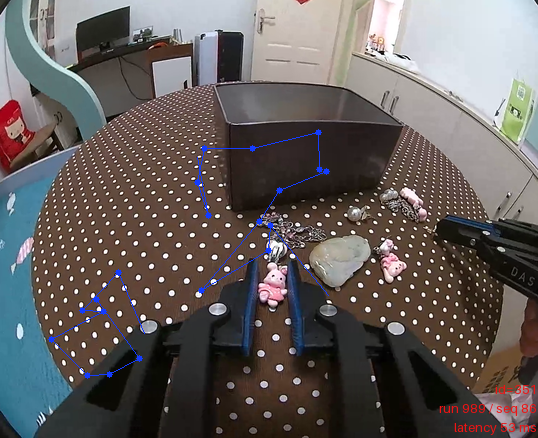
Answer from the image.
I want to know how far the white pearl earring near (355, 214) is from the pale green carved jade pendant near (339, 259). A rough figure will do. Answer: 47 millimeters
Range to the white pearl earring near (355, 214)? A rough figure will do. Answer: 161 millimeters
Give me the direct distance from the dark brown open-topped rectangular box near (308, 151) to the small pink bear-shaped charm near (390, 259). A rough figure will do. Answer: 93 millimeters
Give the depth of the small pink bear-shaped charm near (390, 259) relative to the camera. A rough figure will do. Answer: 137 millimeters
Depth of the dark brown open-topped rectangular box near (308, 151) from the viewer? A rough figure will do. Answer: 141 millimeters
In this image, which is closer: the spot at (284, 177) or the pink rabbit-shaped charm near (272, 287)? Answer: the pink rabbit-shaped charm near (272, 287)
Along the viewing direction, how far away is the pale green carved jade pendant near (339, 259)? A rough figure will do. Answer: 132 millimeters
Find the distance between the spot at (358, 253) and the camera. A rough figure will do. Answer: 136 millimeters
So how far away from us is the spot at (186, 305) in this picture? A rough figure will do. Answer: 113 millimeters
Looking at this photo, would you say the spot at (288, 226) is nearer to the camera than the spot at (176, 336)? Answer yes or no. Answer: no
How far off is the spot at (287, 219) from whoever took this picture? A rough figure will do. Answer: 163 millimeters
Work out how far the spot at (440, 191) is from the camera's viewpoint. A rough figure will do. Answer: 213 millimeters
